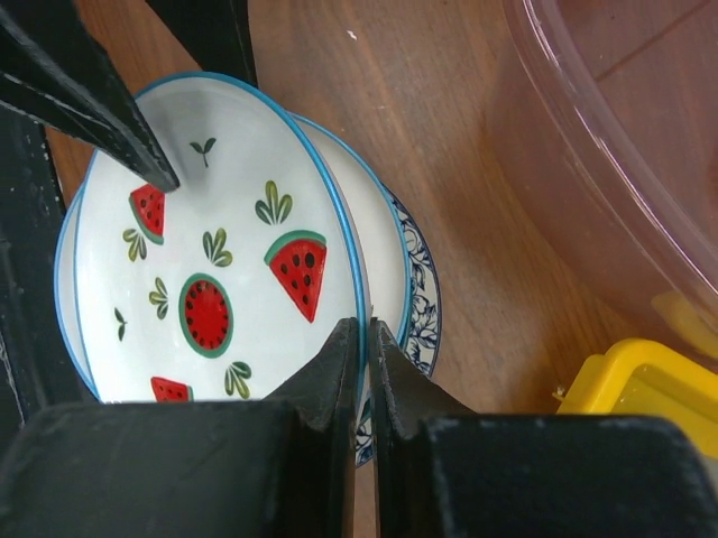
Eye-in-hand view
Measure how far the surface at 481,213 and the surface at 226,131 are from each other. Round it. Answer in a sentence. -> As the crow flies, the surface at 481,213 to the surface at 226,131 is 0.17 metres.
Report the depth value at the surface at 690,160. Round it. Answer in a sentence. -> The camera's distance to the surface at 690,160 comes out to 0.29 metres.
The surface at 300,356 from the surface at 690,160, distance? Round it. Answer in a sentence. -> The surface at 690,160 lies at a distance from the surface at 300,356 of about 0.28 metres.
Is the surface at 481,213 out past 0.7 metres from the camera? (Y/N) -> N
